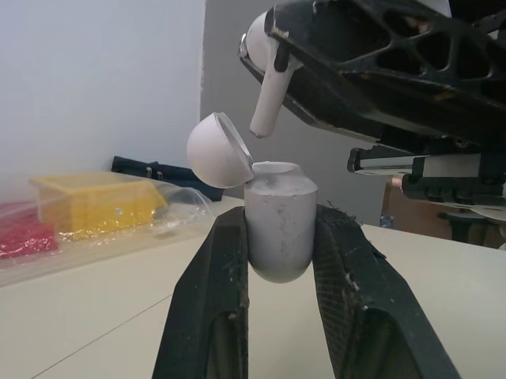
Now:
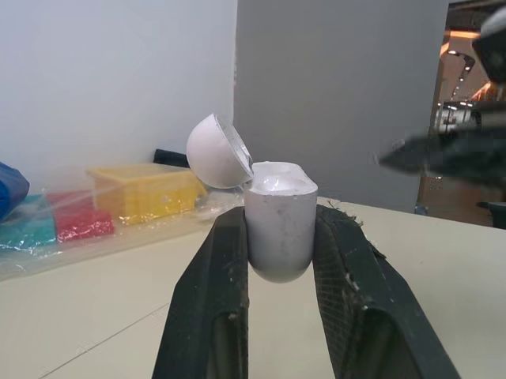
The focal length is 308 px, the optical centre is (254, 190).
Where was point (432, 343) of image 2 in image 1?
on the gripper
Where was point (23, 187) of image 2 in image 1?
out of view
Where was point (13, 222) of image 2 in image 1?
out of view
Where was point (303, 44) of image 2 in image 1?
hidden
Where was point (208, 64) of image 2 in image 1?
[172, 69]
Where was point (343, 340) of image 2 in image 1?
on the gripper
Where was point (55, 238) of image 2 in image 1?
out of view
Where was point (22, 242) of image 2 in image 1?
out of view
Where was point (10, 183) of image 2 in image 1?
out of view
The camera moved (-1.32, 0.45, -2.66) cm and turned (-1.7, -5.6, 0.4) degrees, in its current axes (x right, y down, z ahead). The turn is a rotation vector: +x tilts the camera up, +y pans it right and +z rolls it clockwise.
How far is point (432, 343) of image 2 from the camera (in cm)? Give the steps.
Same point in image 1: it moves with the camera, so can't triangulate
Depth by eye ≈ 5.5 cm
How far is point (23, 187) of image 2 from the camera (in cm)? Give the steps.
Same point in image 1: out of view, so can't triangulate
Depth by eye ≈ 43.6 cm
